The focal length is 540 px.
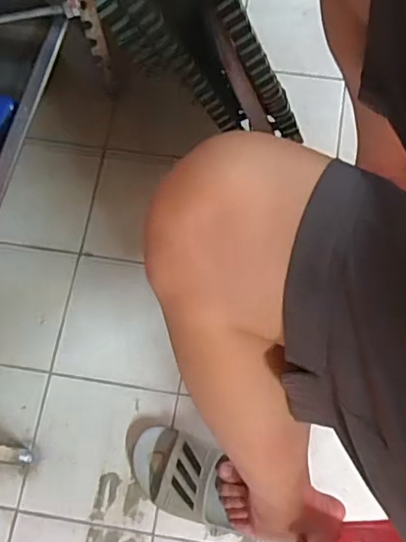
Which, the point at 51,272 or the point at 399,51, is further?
the point at 51,272

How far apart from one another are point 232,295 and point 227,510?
0.495 metres

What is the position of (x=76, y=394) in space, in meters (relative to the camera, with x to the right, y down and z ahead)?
(-0.189, 0.185, 0.804)

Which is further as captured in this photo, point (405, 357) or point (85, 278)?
point (85, 278)

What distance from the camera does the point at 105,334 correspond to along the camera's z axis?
838 mm

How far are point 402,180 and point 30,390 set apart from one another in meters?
0.598

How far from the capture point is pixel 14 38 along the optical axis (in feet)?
1.751

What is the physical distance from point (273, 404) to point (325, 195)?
0.548 ft

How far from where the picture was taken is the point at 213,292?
32.8cm

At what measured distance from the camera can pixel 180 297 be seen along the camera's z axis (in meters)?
0.346

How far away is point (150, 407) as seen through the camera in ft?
2.594

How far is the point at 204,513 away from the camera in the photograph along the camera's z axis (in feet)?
2.316

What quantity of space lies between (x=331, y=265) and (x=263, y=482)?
0.288 m

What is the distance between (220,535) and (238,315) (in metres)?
0.520

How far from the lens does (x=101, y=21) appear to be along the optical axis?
0.597m

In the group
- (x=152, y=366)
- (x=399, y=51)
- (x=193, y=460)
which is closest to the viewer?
(x=399, y=51)

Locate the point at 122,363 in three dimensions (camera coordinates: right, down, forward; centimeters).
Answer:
(-12.2, 14.2, 82.3)

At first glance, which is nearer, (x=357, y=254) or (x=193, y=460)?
(x=357, y=254)

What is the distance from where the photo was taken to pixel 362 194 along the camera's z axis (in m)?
0.307

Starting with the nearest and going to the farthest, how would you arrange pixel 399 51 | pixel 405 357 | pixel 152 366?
pixel 405 357 → pixel 399 51 → pixel 152 366

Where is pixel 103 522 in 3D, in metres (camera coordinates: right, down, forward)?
(-0.139, 0.352, 0.739)

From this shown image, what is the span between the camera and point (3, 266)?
0.858 meters

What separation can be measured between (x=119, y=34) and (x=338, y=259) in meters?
0.448
